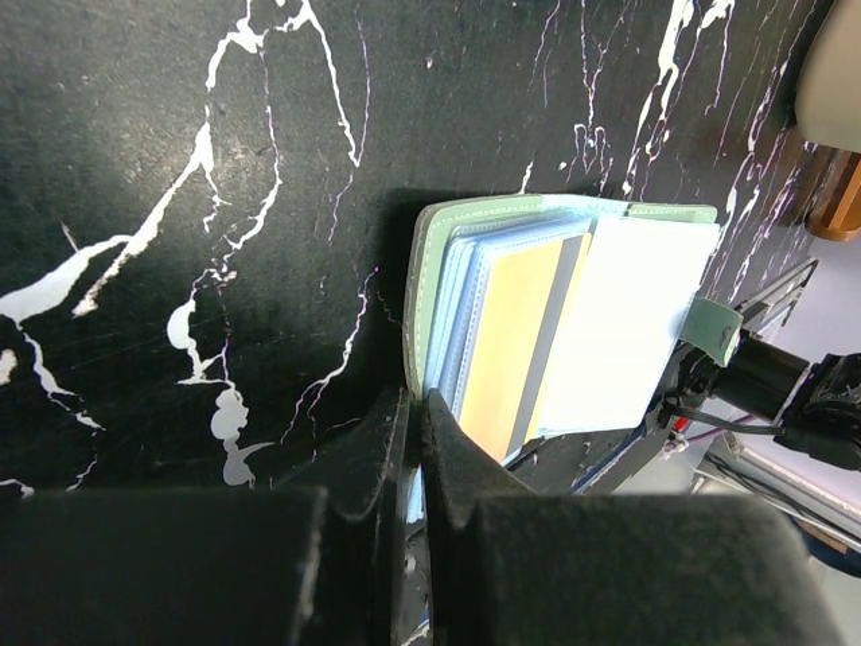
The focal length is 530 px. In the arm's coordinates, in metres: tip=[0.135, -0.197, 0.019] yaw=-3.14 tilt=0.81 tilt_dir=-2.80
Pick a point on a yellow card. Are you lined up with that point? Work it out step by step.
Yellow card: at (518, 337)
Where the gripper would land, going straight down: (399, 382)
Error right in the picture ≈ 0.036 m
Error up in the picture ≈ 0.006 m
Picture right, in the arm's axes = (cos(yaw), sin(yaw)) = (cos(-3.14), sin(-3.14)) = (-1.000, -0.002)
Picture up, in the arm's axes = (-sin(yaw), cos(yaw)) = (0.002, -1.000)
Move = error right × picture right + error up × picture up = 0.036 × (-1.000, -0.002) + 0.006 × (0.002, -1.000) = (-0.036, -0.006) m
Target = tip + move = (0.135, -0.197) + (-0.036, -0.006) = (0.099, -0.203) m
Distance to move = √((-0.036)² + (-0.006)²) = 0.036 m
Lined up (within 0.02 m)? 0.036 ≥ 0.02, so no
